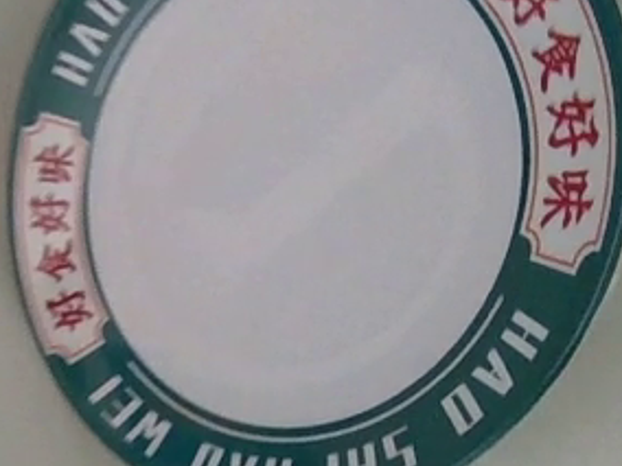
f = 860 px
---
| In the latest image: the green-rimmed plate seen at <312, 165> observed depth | 244 millimeters |
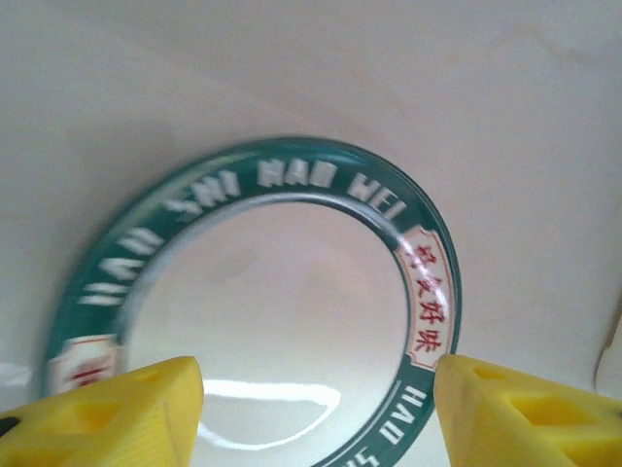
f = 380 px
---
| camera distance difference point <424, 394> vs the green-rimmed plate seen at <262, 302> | 46 millimeters |
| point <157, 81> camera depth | 133 millimeters |
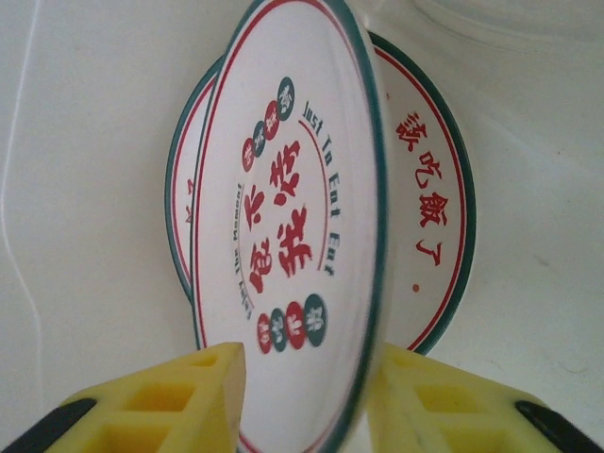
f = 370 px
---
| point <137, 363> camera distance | 191 millimeters |
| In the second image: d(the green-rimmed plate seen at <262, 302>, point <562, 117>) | 207 millimeters |
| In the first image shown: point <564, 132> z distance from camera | 207 millimeters |
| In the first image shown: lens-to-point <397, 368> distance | 224 millimeters |
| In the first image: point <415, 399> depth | 219 millimeters |
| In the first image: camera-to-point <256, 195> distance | 251 millimeters |
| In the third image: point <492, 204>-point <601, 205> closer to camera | point <601, 205> |
